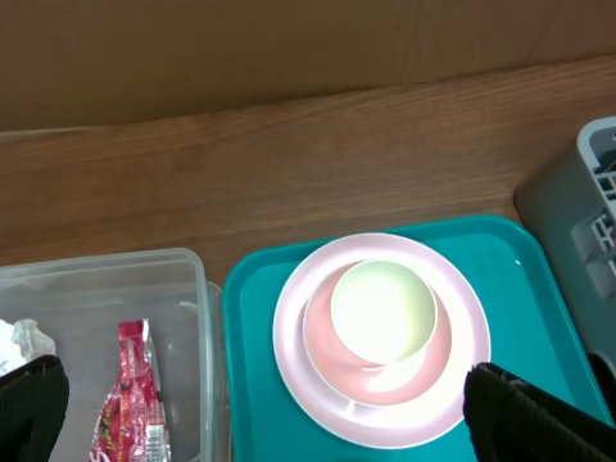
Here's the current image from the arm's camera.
**Question:** Should the gripper go up or down in the onboard camera view so it's aimed squarely at the red snack wrapper?
[A] down [B] up
**Answer:** A

**Question:** which way to nudge the arm for the pink plate near x=402, y=425, left or right
[A] right [B] left
**Answer:** A

**Question:** How far does the arm still need to advance before the fingertips are even with the teal tray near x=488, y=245?
[A] 3.9 inches [B] 6.6 inches [C] 11.2 inches [D] 2.3 inches
**Answer:** C

**Question:** Along the approach direction, how far must the gripper still advance to reach the pink plate near x=402, y=425?
[A] 6.5 inches [B] 15.3 inches [C] 10.0 inches
**Answer:** A

**Question:** How much more must the gripper move forward for its fingers to be level with the white tissue wad near x=3, y=345?
[A] 5.7 inches [B] 8.2 inches [C] 11.9 inches
**Answer:** B

**Question:** What distance along the pointing axis separates the jaws from the red snack wrapper?
[A] 2.4 inches [B] 1.4 inches [C] 4.0 inches [D] 6.7 inches
**Answer:** D

**Question:** What's the gripper-frame vertical offset between the gripper's line and the pink plate near x=402, y=425?
[A] down by 8.7 inches [B] up by 8.7 inches
**Answer:** A

